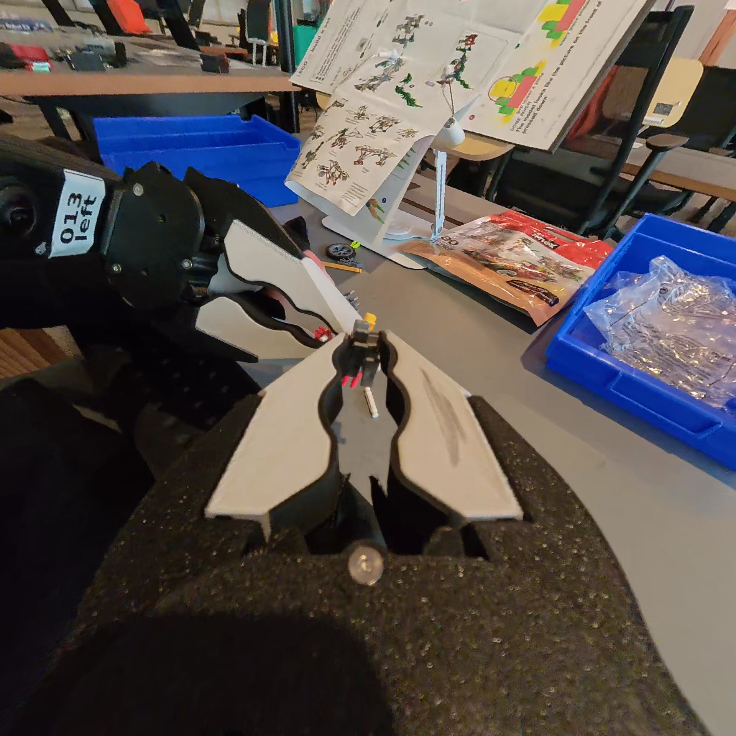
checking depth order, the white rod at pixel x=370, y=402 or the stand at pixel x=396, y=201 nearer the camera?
The white rod
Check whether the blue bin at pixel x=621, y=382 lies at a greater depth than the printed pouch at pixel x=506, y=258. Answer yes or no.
No
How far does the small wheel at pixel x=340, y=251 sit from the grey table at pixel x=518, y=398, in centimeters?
34 cm
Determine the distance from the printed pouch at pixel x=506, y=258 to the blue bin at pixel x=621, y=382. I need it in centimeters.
29 cm
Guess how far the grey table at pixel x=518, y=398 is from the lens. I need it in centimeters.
32 cm
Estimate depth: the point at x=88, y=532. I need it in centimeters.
22 cm
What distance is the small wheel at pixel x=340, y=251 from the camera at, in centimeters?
48 cm
